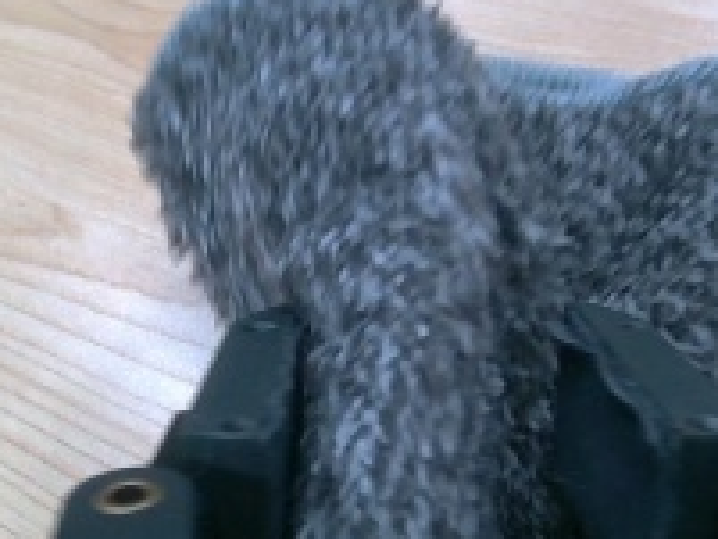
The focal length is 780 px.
### Depth ordering question: the point at [30, 408] in front of the point at [659, 12] relative to the camera? Answer in JSON.
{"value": true}

### Determine whether the point at [594, 380] is positioned at a distance of less than 4 centimetres from the camera. Answer in JSON.
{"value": false}

### Could you estimate how far the point at [141, 437] is from the camera? Give it in cm. Answer in JSON.
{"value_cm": 14.8}

### What depth would a depth sensor at the camera report for the point at [16, 194]? Give it in cm. Answer in JSON.
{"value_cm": 19.1}

### Report the depth value at the point at [101, 455]. Give it in cm. Answer in JSON.
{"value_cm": 14.7}

### What is the depth value of the point at [180, 283]? Give it in cm. Answer in JSON.
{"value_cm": 16.6}

### Based on this photo, what's the distance between the point at [594, 380] and the point at [180, 283]? Give it in cm. Answer in JSON.
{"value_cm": 10.4}

